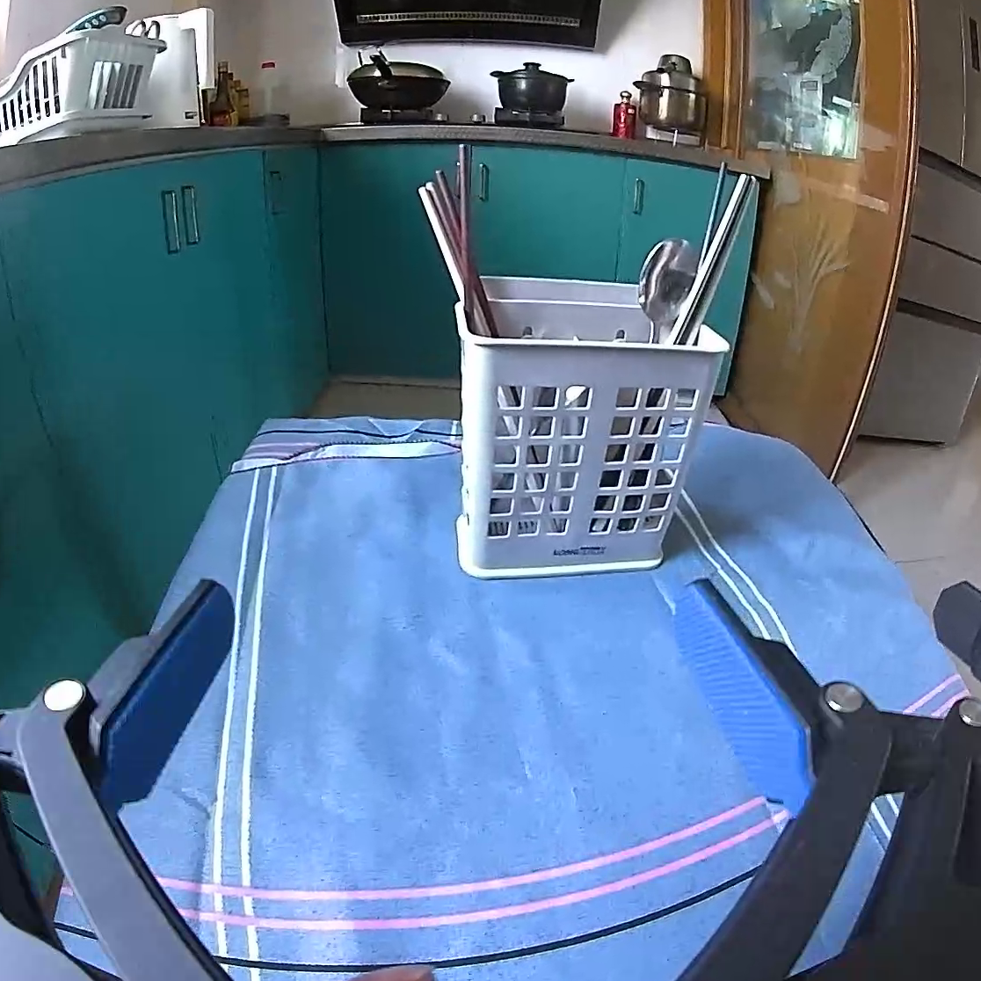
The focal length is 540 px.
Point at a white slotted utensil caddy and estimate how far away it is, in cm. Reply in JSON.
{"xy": [582, 416], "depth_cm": 27.1}
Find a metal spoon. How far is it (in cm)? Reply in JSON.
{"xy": [670, 269], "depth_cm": 28.9}
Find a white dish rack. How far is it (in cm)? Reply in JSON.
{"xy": [83, 83], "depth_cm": 50.0}
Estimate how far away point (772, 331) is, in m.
1.283
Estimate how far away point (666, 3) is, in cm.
137.8
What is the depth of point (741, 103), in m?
1.367
